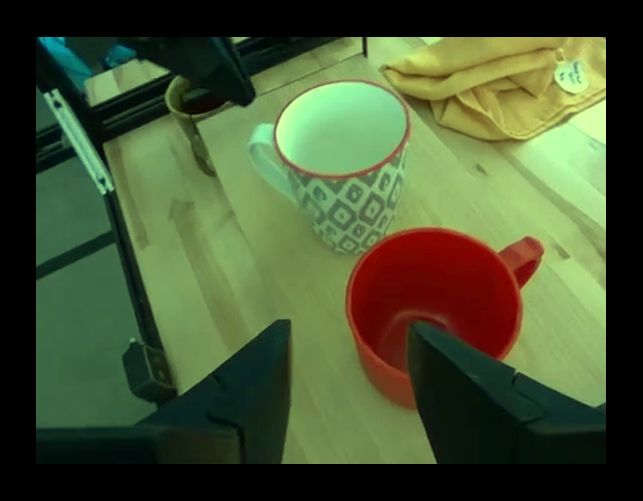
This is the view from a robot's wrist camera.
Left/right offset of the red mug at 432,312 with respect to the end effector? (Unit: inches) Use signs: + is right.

2.5

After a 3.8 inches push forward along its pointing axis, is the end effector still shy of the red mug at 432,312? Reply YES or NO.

YES

